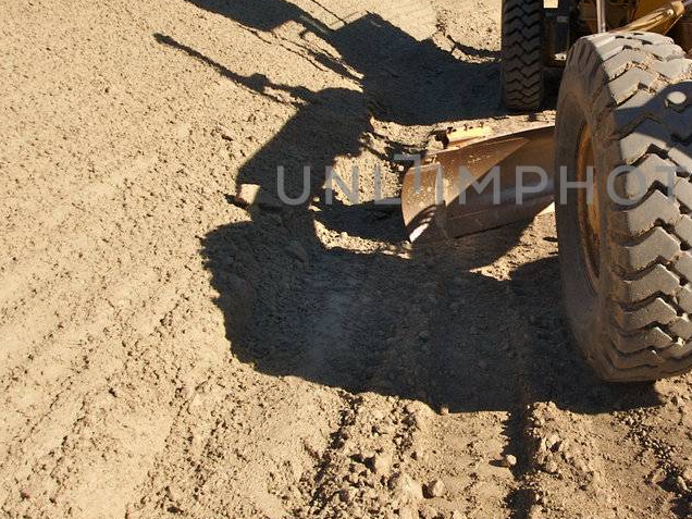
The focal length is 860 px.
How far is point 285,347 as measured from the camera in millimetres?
4060

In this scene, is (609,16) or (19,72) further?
(609,16)

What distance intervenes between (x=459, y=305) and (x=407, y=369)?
69cm

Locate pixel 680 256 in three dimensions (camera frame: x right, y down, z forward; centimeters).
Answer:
(115, -1, 282)

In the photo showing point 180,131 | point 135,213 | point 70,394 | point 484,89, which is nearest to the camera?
point 70,394

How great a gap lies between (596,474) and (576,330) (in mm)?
777

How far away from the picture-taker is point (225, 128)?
574 cm

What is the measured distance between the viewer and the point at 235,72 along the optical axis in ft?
22.0

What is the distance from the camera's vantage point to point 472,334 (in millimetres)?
4066

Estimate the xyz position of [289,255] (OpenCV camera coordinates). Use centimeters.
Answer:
(-27, -4, 486)

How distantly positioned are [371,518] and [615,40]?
2.02 metres

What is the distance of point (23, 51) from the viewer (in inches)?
217

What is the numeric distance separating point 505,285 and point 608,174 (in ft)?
5.55

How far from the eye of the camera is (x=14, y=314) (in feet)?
12.0

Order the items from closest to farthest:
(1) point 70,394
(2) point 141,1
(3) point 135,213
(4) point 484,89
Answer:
(1) point 70,394, (3) point 135,213, (2) point 141,1, (4) point 484,89

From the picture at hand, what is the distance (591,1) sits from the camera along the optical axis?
7.18 meters

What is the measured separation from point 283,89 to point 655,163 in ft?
14.7

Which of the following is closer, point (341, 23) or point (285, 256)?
point (285, 256)

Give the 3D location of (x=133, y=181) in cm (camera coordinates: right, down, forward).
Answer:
(-106, -43, 477)

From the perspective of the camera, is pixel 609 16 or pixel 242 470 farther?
pixel 609 16

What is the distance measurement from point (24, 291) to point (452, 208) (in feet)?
7.07

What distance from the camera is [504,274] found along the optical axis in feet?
15.3

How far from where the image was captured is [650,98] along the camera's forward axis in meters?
2.92
